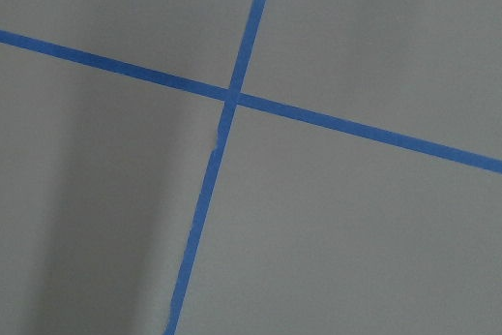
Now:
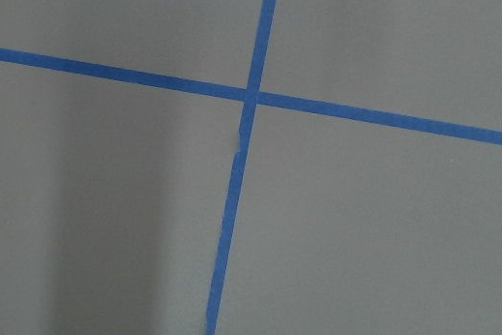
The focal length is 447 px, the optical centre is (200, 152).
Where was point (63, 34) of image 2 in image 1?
[58, 21]
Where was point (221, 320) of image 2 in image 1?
[184, 312]
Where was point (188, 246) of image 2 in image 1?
[158, 236]
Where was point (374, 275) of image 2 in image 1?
[336, 281]
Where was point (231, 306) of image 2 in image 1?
[195, 299]
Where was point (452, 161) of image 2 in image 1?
[420, 176]
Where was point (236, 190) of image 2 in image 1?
[210, 186]
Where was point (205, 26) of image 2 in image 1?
[194, 26]
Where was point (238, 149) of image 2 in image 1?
[215, 146]
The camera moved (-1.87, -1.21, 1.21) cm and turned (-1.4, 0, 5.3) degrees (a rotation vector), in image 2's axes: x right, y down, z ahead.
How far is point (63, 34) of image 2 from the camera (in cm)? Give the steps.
Match in image 1: (58, 21)
Lens distortion: small
Without the rotation = (58, 21) rotated by (1.4, 0, -5.3) degrees = (45, 23)
Shift in x = 45 - 63 = -18 px
Pixels from centre = 45 - 200 = -155 px
Depth = (focal length · move right - pixels from centre · move ahead) / shift = (447 · (-1.87) - (-155) · 1.21) / (-18) = (-835.89 - (-187.55)) / (-18) = -648.34 / (-18) = 36.0 cm
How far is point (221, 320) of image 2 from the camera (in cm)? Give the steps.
Match in image 1: (184, 312)
Lens distortion: small
Without the rotation = (184, 312) rotated by (1.4, 0, -5.3) degrees = (198, 301)
Shift in x = 198 - 221 = -23 px
Pixels from centre = 198 - 200 = -2 px
Depth = (focal length · move right - pixels from centre · move ahead) / shift = (447 · (-1.87) - (-2) · 1.21) / (-23) = (-835.89 - (-2.42)) / (-23) = -833.47 / (-23) = 36.2 cm
